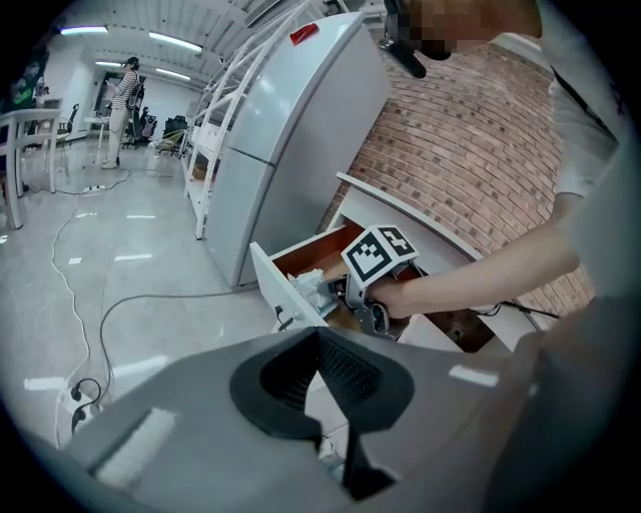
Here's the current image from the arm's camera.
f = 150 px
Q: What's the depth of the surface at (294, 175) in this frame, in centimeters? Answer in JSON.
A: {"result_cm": 61.0}
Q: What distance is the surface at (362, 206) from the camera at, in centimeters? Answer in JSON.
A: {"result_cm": 36.7}
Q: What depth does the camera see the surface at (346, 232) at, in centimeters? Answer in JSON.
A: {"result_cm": 46.3}
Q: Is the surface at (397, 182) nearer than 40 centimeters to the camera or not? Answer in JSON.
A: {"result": false}
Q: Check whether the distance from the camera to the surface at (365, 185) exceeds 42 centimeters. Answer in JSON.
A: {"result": false}
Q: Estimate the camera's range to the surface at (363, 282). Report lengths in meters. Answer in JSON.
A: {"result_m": 0.202}
